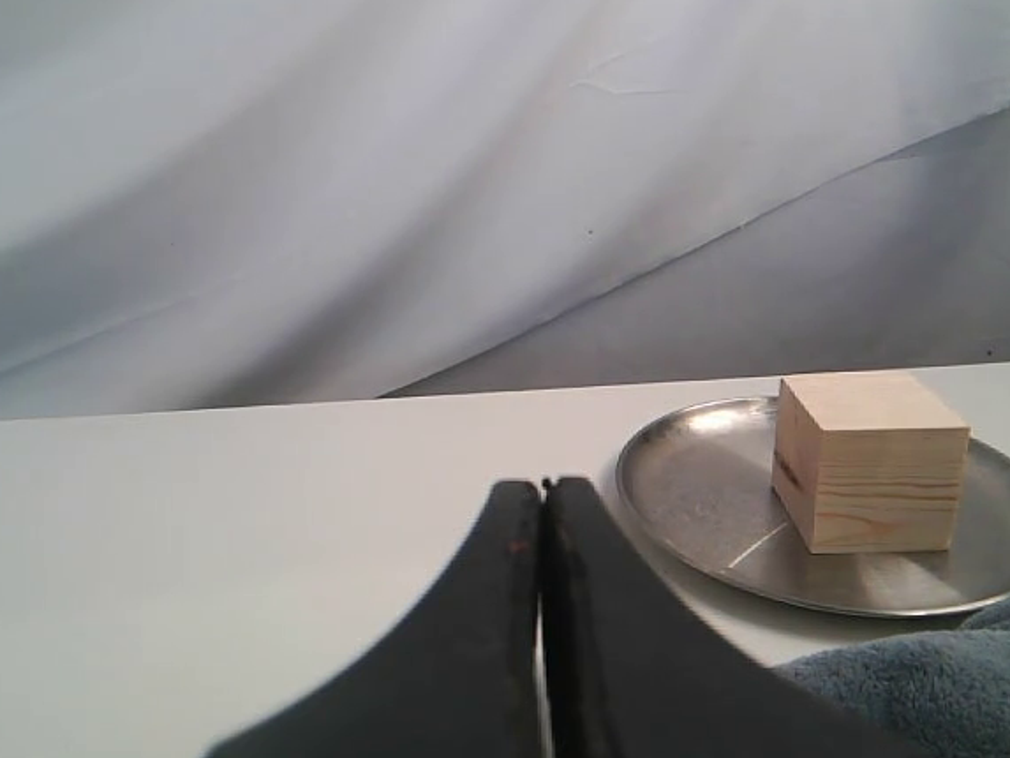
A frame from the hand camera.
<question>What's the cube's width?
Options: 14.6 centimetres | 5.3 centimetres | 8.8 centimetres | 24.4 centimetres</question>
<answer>8.8 centimetres</answer>
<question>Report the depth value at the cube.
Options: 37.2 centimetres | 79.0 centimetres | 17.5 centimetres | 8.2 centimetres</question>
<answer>37.2 centimetres</answer>
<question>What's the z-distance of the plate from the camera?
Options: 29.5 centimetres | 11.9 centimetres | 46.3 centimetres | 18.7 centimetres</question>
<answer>46.3 centimetres</answer>
